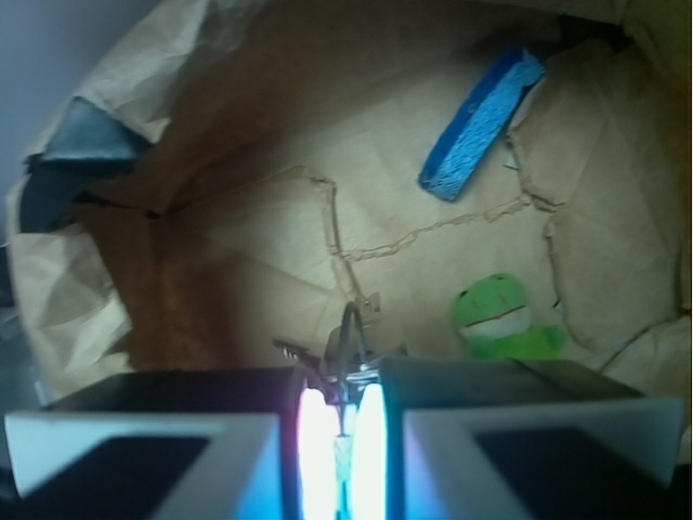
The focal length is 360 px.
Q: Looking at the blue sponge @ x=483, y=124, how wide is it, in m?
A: Around 0.022 m across.
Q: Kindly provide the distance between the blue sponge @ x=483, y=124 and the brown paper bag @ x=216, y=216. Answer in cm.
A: About 14.3 cm, straight-line.
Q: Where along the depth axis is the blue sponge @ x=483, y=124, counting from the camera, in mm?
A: It's roughly 156 mm from the lens.
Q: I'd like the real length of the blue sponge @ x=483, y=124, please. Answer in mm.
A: It comes to about 75 mm.
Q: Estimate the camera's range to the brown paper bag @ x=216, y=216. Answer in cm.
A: About 19.8 cm.
